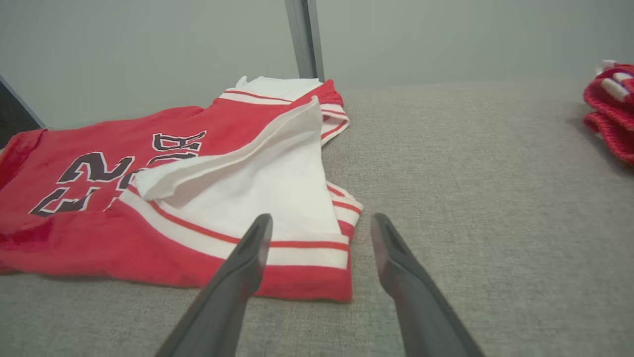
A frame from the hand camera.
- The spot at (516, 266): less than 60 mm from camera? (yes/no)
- no
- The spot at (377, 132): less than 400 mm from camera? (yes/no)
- yes
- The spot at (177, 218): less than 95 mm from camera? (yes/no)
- no
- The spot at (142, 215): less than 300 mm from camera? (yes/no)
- yes
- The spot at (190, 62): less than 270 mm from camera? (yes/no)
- no
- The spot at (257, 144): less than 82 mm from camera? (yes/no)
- no
